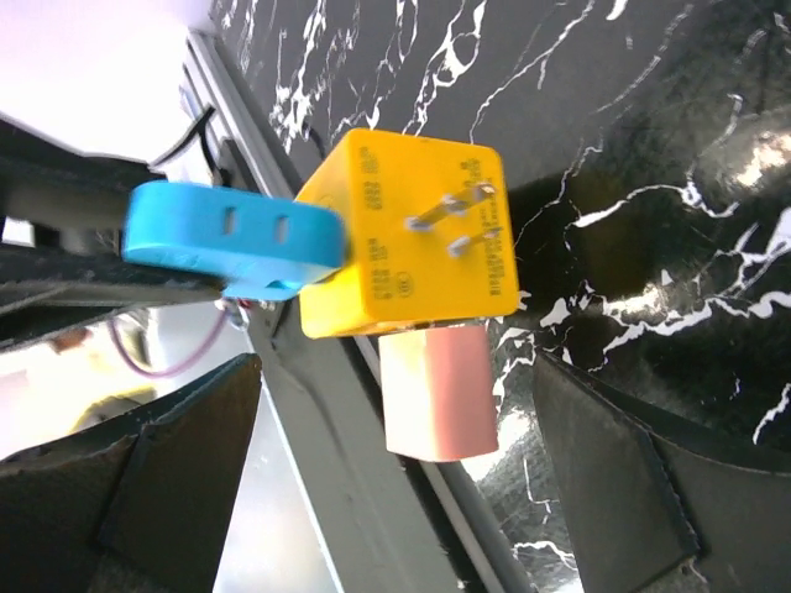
**To lose sight of the bright-blue block seen at (270, 246) as quickly as possible by panning, which way should the camera go, left or right?**
right

**If the yellow cube seen at (402, 278)'s image x-coordinate (increasing rightward) were mistakenly reported using the bright-blue block seen at (270, 246)'s, would the value be too small or too large?**
too small

